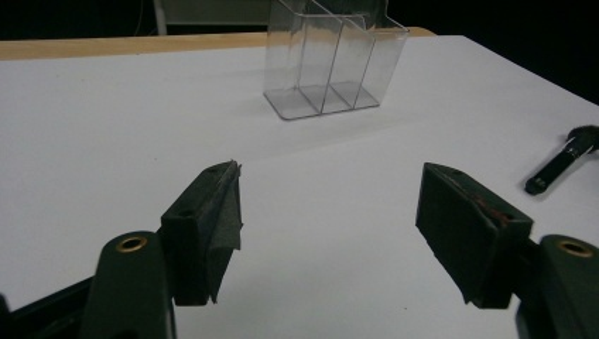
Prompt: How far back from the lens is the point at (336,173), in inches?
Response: The camera is 10.4 in from the point at (336,173).

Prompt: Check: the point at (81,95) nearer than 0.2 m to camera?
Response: Nope

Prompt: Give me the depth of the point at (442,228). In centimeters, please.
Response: I'd say 8.6 cm.

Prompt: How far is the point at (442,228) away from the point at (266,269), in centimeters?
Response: I'd say 12.8 cm.

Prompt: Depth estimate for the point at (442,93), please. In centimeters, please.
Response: That's 40.9 cm.

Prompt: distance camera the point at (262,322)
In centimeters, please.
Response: About 16.7 cm.

